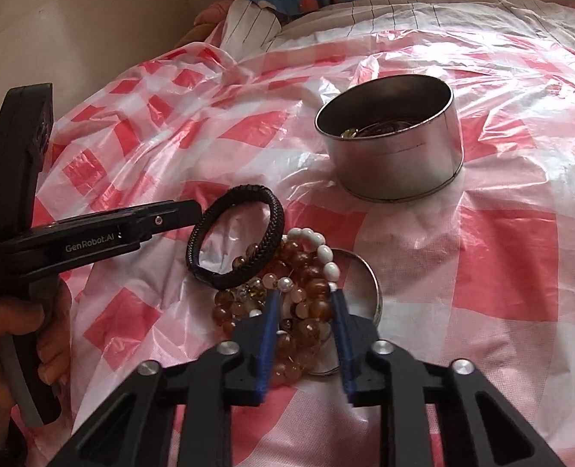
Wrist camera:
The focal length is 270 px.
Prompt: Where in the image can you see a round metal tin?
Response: column 394, row 147

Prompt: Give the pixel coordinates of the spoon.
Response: There isn't a spoon in this view.

